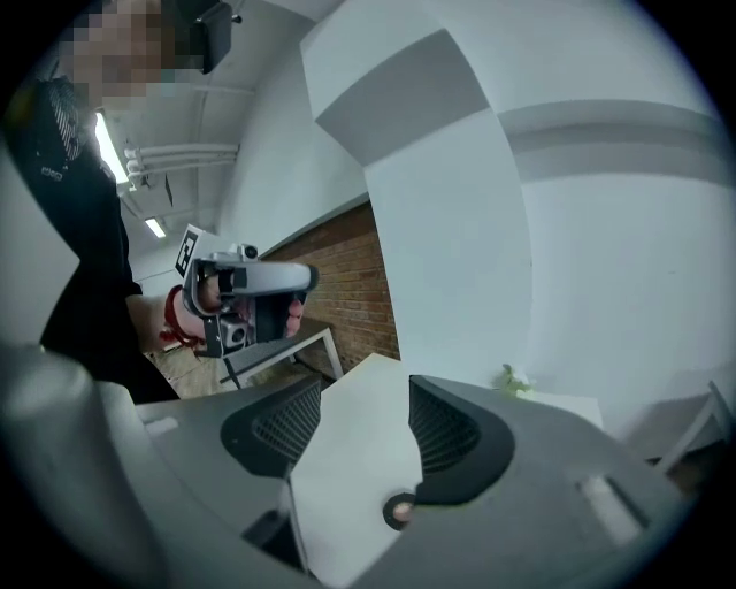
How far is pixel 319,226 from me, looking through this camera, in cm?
102 cm
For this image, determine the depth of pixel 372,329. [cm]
100 cm
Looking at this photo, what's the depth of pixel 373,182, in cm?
49 cm
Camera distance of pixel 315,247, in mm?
1117 mm
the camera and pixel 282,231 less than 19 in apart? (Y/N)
N
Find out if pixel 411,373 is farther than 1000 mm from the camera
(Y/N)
N
